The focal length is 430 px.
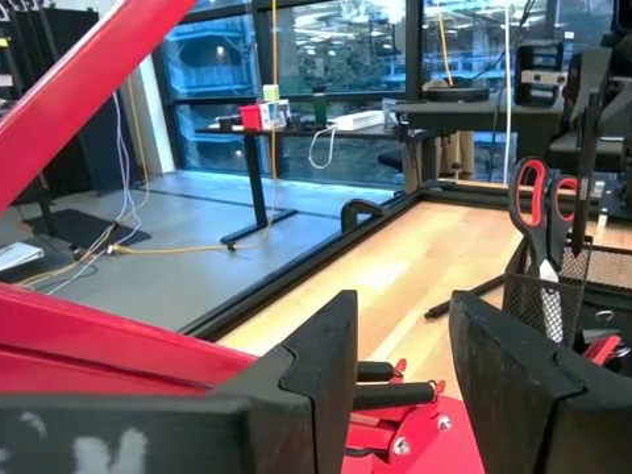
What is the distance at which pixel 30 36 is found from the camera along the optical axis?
3.223m

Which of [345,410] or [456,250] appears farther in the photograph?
[456,250]

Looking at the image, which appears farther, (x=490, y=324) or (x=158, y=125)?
(x=158, y=125)

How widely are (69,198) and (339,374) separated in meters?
4.644

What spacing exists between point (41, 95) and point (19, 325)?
4.9 centimetres

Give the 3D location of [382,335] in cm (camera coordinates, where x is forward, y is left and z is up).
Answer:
(40.3, -6.4, -9.4)

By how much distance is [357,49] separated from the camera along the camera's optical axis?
3.382m

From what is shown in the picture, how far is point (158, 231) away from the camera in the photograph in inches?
125.95

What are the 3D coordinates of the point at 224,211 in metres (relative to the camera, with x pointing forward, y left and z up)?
(3.545, 0.731, 0.207)

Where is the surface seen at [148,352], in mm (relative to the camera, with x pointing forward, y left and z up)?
(116, 44, -30)

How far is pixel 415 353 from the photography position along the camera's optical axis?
14.61 inches

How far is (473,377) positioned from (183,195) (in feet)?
13.654

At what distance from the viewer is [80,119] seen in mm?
95

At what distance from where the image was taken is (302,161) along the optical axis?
366.7cm

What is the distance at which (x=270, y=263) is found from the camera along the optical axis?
2.590 metres

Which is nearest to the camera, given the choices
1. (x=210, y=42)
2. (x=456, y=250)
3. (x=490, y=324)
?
(x=490, y=324)

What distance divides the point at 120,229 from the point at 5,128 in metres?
3.530

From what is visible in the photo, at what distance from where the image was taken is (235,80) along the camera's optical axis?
402.6 centimetres

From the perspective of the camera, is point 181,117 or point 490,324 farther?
point 181,117

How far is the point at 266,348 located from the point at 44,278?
9.055 feet

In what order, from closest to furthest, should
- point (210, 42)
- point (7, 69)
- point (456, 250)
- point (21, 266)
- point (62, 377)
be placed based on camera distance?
point (62, 377) < point (456, 250) < point (21, 266) < point (7, 69) < point (210, 42)

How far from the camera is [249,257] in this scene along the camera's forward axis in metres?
2.699

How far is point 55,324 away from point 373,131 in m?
1.995
